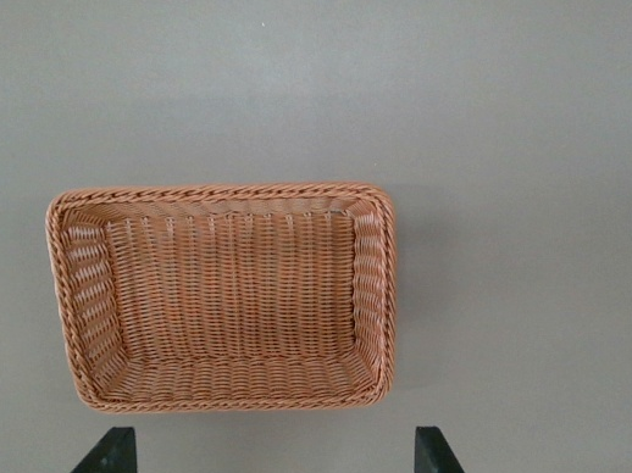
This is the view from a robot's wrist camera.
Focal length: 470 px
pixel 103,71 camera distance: 48.6 centimetres
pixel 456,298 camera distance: 55.0 centimetres
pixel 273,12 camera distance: 48.2 centimetres
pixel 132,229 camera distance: 51.4 centimetres
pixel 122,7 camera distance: 47.5 centimetres
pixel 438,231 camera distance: 53.3 centimetres
